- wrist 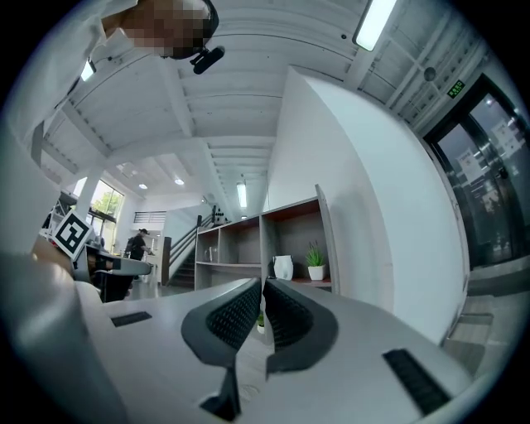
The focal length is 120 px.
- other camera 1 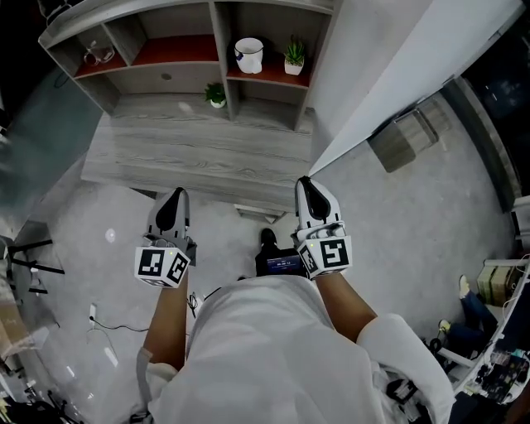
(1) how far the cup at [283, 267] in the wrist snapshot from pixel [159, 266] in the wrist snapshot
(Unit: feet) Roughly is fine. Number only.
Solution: 12
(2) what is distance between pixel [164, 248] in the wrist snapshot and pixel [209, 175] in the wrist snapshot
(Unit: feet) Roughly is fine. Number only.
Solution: 8
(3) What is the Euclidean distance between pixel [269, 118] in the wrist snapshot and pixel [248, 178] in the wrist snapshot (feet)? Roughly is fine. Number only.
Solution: 5
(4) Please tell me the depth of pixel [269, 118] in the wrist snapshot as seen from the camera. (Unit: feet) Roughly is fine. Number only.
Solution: 5
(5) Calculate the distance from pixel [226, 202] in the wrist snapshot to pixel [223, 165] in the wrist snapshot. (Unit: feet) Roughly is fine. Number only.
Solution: 5
